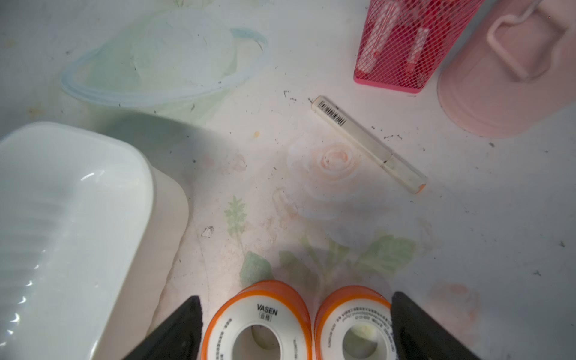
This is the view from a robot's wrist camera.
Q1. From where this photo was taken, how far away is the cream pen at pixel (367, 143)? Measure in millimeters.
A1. ~197 millimeters

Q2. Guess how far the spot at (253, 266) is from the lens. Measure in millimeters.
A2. ~190 millimeters

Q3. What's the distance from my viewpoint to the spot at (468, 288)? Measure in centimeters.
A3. ~16.7 centimeters

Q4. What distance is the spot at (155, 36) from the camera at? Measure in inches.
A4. ~10.8 inches

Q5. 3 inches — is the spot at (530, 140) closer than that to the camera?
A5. no

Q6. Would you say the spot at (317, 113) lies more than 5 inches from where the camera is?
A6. yes

